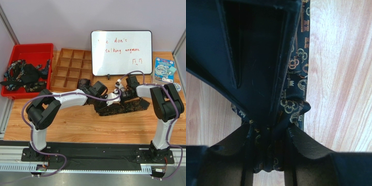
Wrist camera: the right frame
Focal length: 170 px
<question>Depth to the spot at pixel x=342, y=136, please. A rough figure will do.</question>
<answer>about 17 cm</answer>
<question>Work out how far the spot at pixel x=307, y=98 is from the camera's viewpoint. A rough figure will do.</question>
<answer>about 16 cm</answer>
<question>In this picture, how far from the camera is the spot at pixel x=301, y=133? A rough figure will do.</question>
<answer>about 10 cm</answer>
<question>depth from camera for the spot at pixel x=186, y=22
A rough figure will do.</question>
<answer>about 7 cm</answer>
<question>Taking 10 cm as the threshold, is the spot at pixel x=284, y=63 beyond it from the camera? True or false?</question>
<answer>false</answer>
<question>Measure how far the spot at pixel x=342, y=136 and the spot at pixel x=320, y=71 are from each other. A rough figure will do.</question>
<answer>about 7 cm</answer>
